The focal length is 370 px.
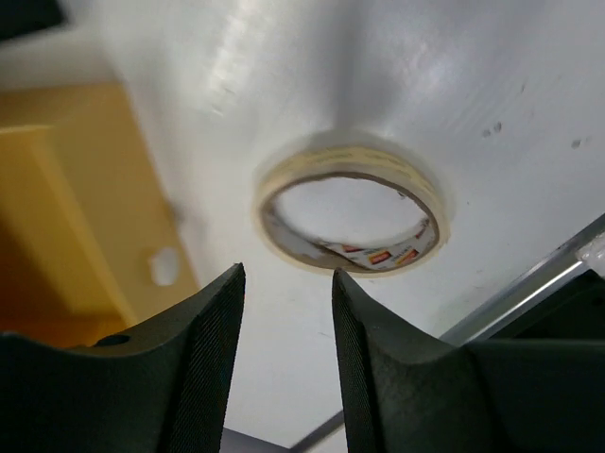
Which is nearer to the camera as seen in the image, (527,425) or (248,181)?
(527,425)

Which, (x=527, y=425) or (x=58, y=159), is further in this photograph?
(x=58, y=159)

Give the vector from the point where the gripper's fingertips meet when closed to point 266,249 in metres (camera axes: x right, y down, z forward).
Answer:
(-0.016, -0.005, 0.083)

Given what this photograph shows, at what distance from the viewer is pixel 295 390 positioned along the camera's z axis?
34.0cm

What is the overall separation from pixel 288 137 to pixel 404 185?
61mm

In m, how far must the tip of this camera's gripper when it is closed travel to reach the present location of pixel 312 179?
0.053

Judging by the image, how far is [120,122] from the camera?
173 millimetres

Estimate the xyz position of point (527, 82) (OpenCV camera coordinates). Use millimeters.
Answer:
(97, -63, 156)

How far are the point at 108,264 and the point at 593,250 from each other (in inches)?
9.85

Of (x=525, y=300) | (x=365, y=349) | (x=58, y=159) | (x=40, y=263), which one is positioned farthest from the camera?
(x=40, y=263)

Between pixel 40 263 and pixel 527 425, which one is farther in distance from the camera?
pixel 40 263

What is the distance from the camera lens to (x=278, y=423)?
0.388 m

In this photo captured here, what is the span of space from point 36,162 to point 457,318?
11.09 inches

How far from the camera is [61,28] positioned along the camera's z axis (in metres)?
0.161

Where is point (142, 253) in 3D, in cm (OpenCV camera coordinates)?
(-8.1, 1.2, 18.7)

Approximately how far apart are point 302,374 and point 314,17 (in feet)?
0.898

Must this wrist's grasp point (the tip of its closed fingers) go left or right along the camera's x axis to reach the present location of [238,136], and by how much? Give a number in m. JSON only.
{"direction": "left", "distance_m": 0.025}

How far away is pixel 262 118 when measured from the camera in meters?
0.179

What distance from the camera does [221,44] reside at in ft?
0.523

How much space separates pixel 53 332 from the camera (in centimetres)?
28.8

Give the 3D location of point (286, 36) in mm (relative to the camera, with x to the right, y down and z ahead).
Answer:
(-6, -81, 155)

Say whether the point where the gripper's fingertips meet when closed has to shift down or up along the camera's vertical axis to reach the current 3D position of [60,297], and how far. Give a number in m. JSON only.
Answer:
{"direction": "down", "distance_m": 0.036}

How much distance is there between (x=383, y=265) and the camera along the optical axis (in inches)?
8.40

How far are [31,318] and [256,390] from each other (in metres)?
0.200

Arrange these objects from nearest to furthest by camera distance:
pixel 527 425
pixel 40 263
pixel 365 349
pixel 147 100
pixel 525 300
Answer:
pixel 527 425, pixel 365 349, pixel 147 100, pixel 525 300, pixel 40 263

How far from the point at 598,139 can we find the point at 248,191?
17.2 centimetres

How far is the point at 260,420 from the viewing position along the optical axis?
1.277 feet
